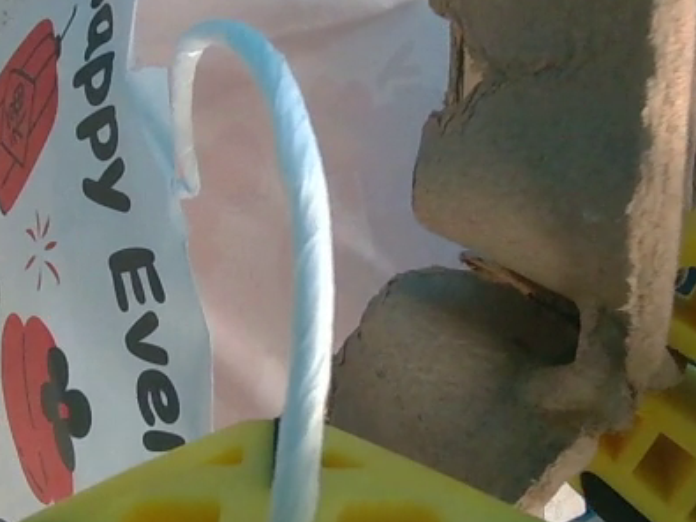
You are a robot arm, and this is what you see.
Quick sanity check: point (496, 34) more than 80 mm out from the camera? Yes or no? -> yes
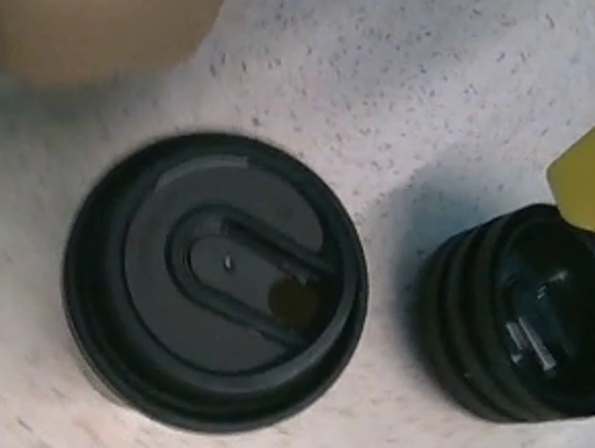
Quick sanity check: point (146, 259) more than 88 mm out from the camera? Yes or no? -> yes
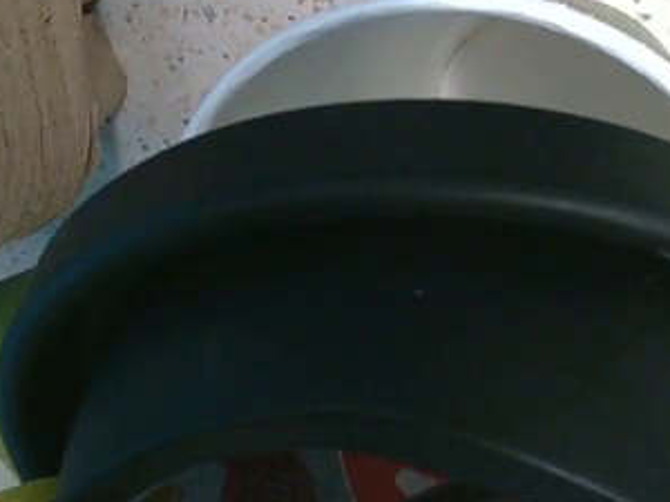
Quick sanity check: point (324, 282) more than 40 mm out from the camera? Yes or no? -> yes
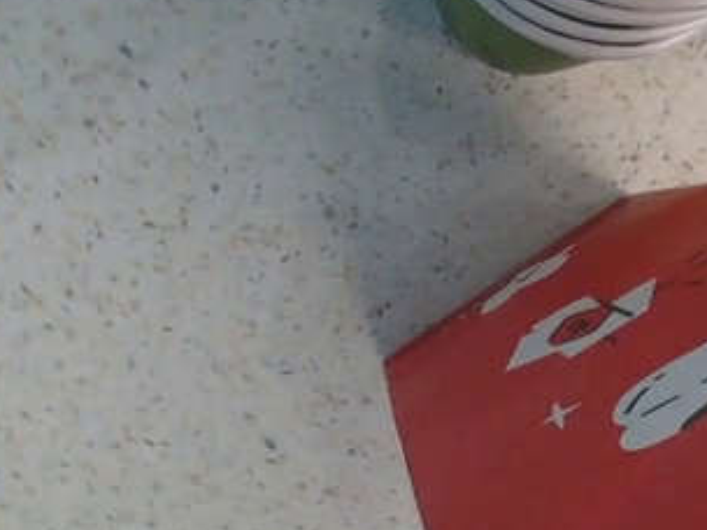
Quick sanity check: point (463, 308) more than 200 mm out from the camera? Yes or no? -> yes
